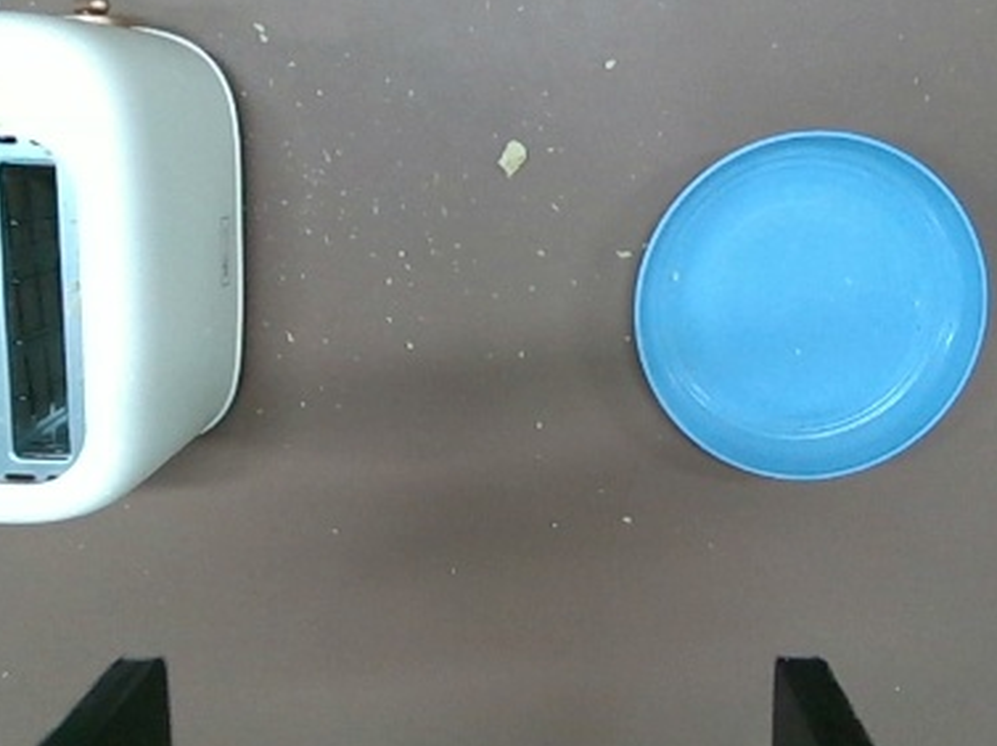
(1) What is the full left/right, up/down, forward/back move of the jaws toward the white toaster in m?
Solution: 0.219 meters to the left, 0.044 meters up, 0.303 meters forward
